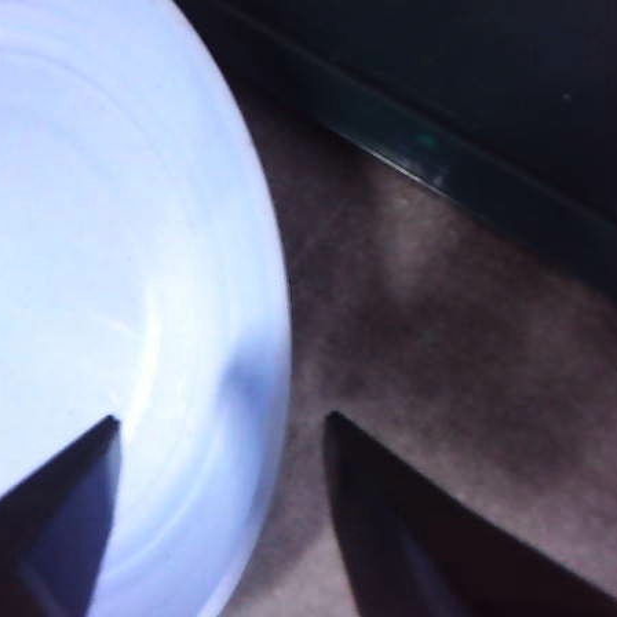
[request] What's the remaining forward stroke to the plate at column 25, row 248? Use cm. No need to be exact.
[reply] about 5 cm
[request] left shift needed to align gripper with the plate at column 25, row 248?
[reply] yes
